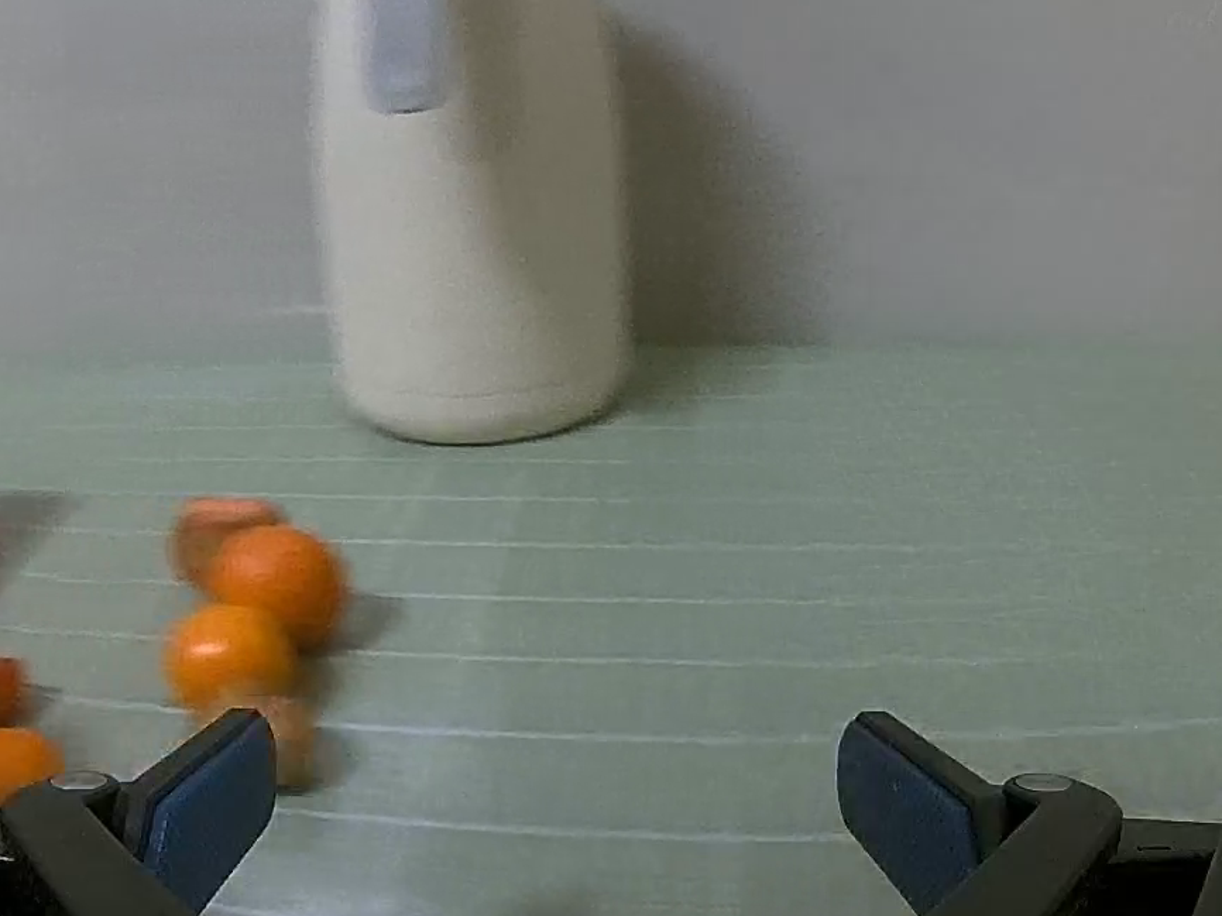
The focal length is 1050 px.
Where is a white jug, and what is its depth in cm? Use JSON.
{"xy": [472, 157], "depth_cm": 37.5}
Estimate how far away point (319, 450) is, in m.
0.438
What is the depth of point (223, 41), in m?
0.524
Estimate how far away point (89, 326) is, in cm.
60.6
